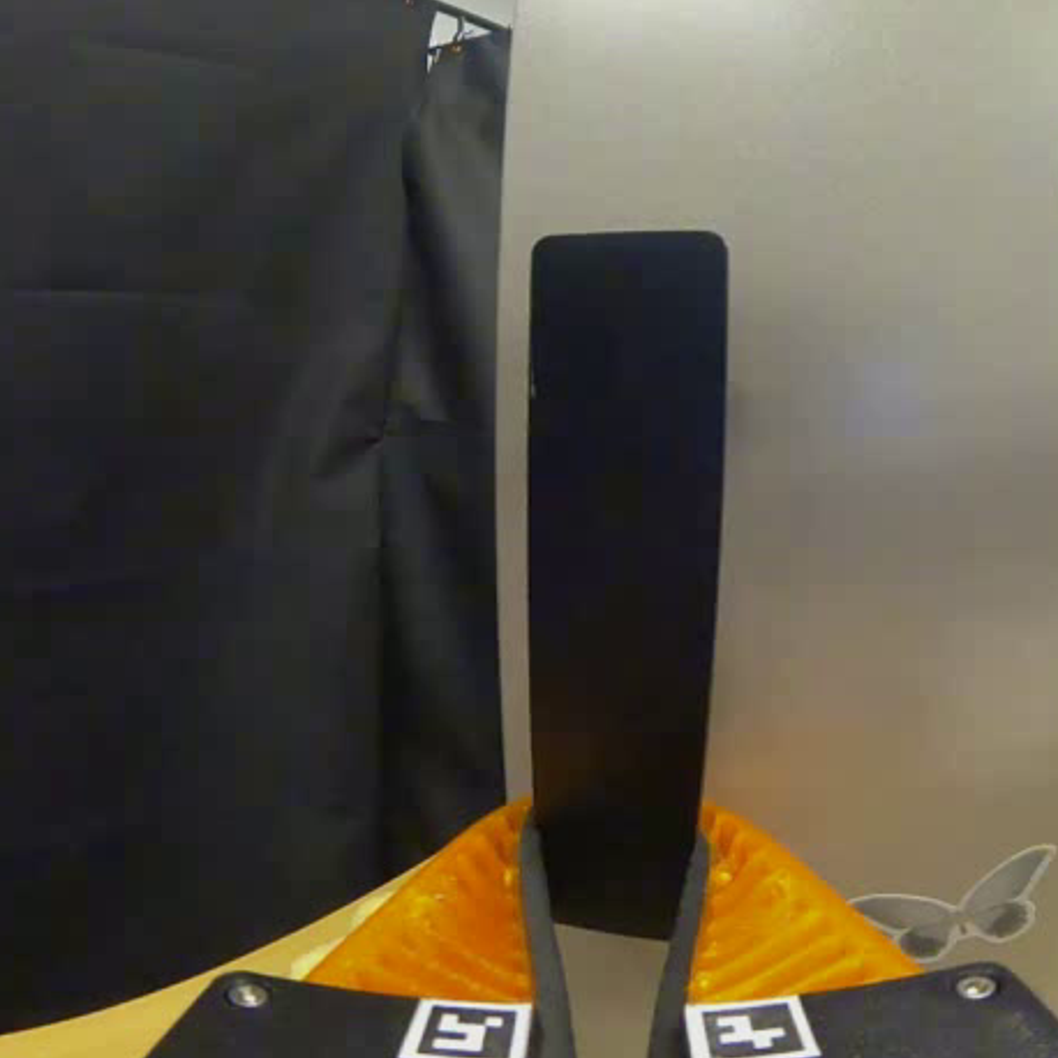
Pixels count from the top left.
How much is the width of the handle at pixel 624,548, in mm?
32 millimeters
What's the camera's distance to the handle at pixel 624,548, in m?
0.123 meters
